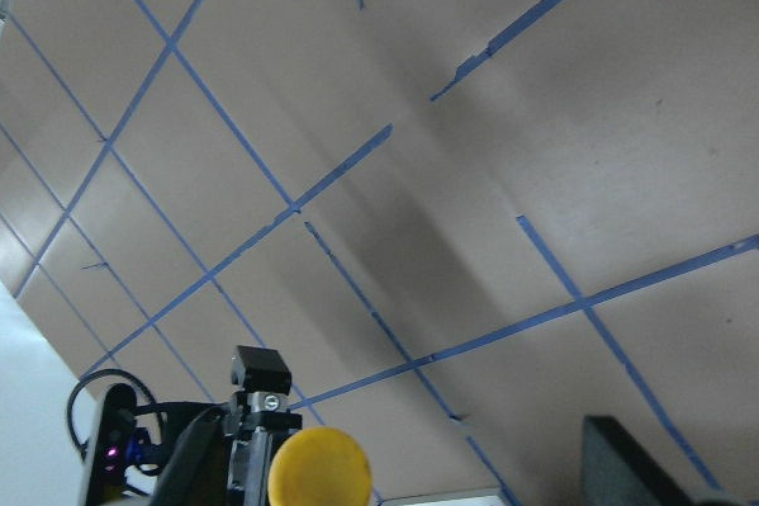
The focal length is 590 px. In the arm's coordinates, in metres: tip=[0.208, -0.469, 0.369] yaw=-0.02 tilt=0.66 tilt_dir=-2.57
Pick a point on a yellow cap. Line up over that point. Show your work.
Yellow cap: pixel (321, 471)
Where the gripper would land: (645, 102)
Offset right in the image ≈ -0.067 m
Offset up in the image ≈ -0.103 m
Image right, in the arm's axes = (cos(yaw), sin(yaw)) = (cos(-0.02), sin(-0.02)) = (1.000, -0.020)
Image up, in the arm's axes = (-sin(yaw), cos(yaw)) = (0.020, 1.000)
Move = offset right × image right + offset up × image up = -0.067 × (1.000, -0.020) + (-0.103) × (0.020, 1.000) = (-0.069, -0.102) m
New position = tip + move = (0.208, -0.469) + (-0.069, -0.102) = (0.139, -0.571) m
Length of the move = √((-0.069)² + (-0.102)²) = 0.123 m
Lined up already (within 0.02 m)? 0.123 ≥ 0.02, so no
